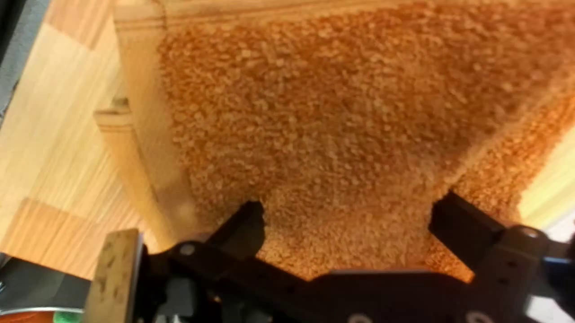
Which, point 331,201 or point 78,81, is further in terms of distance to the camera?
point 331,201

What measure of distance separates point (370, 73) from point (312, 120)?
26 mm

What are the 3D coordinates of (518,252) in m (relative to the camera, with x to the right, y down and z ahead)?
(0.067, 0.027, 0.096)

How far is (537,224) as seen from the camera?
0.177 meters

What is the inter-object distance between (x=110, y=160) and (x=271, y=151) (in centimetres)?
6.6

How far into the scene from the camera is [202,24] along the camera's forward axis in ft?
0.336

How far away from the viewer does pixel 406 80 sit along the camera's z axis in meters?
0.112

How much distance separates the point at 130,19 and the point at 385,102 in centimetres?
8.7

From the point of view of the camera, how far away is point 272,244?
0.155m

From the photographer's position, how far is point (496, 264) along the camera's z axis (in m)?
0.090

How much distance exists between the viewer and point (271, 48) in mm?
105

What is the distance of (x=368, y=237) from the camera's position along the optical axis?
6.07 inches

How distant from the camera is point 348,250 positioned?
15.9 cm

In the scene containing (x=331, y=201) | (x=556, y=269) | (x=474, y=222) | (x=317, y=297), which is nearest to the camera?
(x=317, y=297)

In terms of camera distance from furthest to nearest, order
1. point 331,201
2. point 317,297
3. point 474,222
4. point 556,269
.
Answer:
point 331,201
point 474,222
point 556,269
point 317,297

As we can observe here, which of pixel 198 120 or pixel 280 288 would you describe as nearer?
pixel 280 288

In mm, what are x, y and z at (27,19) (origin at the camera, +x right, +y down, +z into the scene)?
(-84, -46, 107)

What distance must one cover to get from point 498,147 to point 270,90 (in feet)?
0.301

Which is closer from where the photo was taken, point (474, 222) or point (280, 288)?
point (280, 288)

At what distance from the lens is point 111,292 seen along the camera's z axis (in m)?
0.085

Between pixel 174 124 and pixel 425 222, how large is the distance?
0.115 m

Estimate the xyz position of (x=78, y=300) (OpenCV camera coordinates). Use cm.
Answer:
(-11.3, 7.5, 17.9)

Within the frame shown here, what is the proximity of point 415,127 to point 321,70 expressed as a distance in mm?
42
